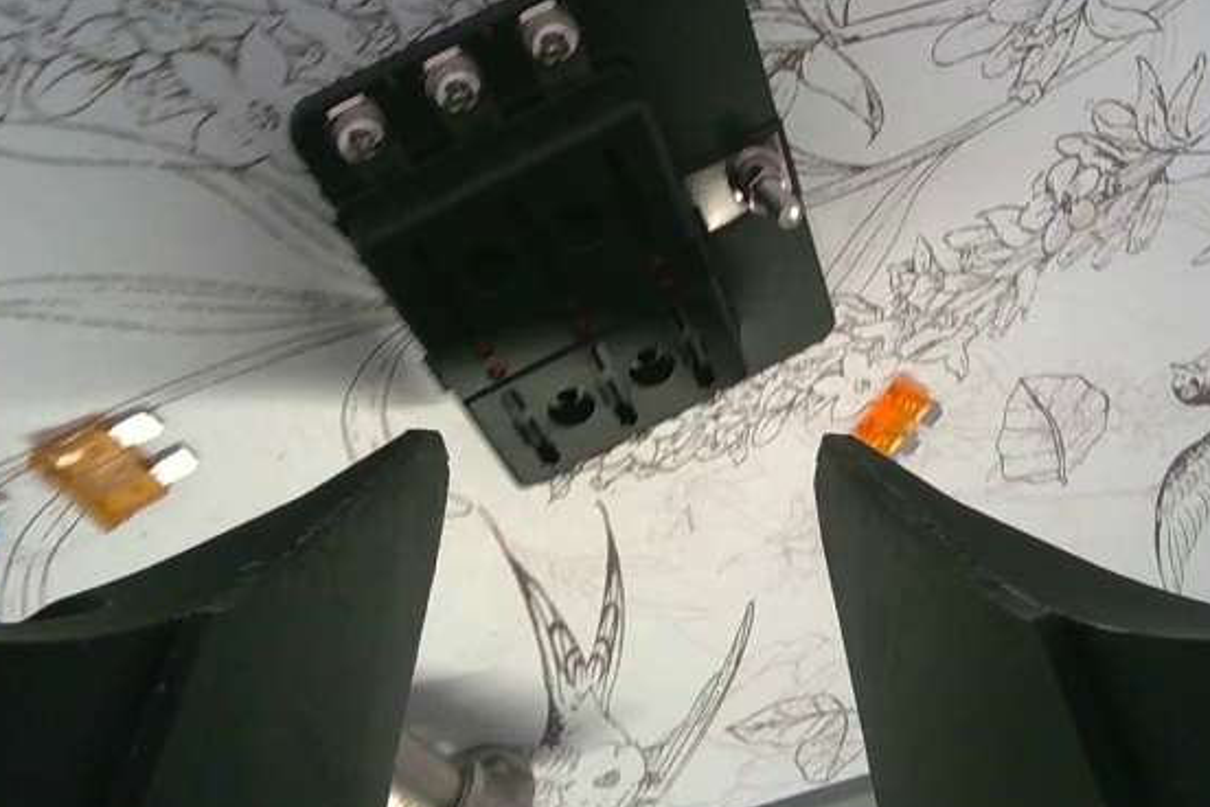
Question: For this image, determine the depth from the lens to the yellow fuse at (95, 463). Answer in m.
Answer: 0.143 meters or so.

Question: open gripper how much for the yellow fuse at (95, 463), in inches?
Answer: About 0.8 inches.

